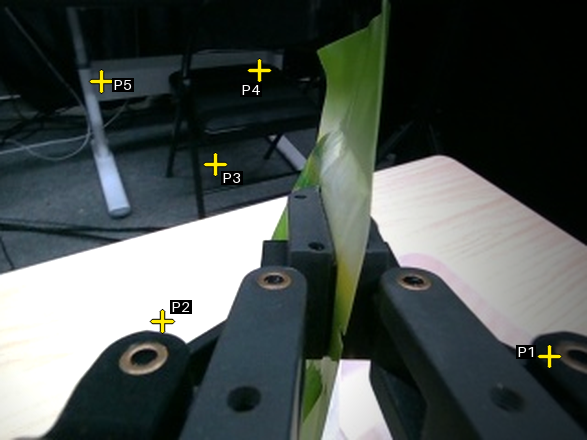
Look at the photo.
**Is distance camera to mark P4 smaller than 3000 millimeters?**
Yes.

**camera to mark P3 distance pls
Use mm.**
1680 millimeters.

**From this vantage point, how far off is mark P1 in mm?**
60 millimeters.

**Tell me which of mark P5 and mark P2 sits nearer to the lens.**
Mark P2.

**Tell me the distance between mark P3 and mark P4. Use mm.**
461 millimeters.

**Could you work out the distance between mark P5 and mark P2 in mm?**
1351 millimeters.

